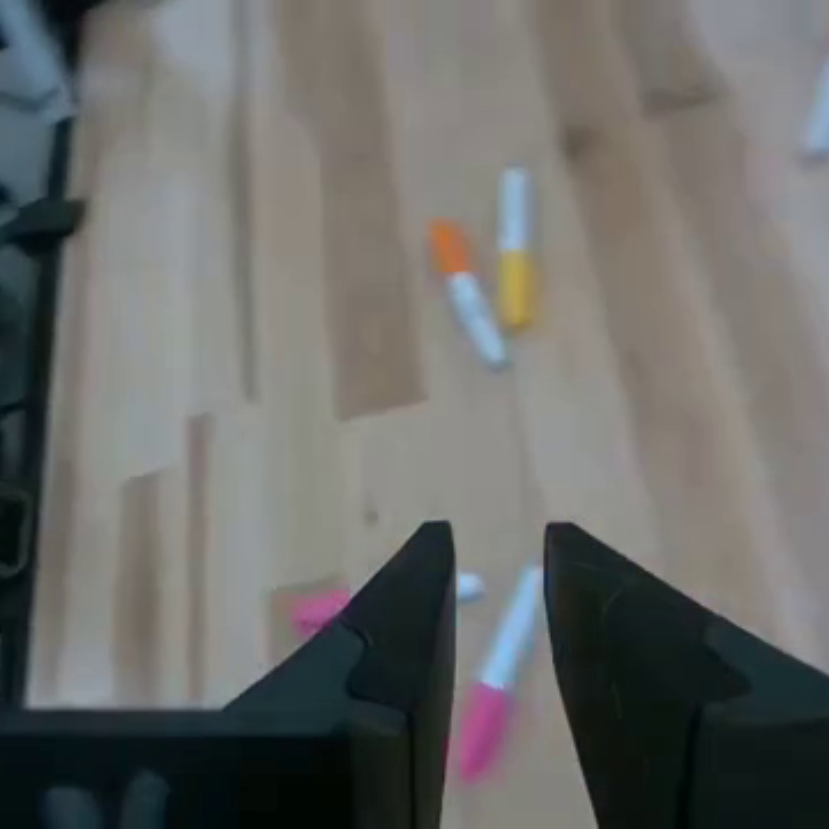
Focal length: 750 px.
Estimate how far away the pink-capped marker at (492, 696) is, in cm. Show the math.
Actual span ≈ 8.6 cm
Opposite edges: (466, 781), (534, 566)
Apparent span = √((534 - 466)² + (781 - 566)²) = 225 px
Depth = focal length × actual span / apparent span = 750 × 8.6 / 225 = 28.7 cm
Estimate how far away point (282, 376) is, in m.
0.389
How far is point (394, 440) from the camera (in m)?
0.352
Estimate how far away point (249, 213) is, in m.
0.437
